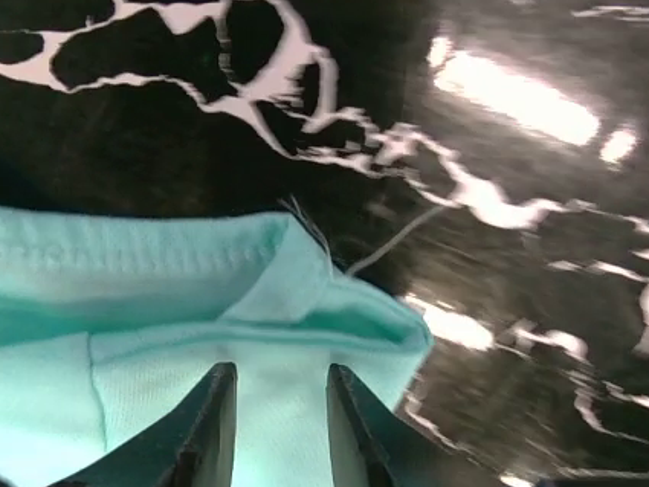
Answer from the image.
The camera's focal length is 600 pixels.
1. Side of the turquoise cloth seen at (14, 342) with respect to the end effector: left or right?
Left
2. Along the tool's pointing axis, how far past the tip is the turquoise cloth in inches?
0.4 in
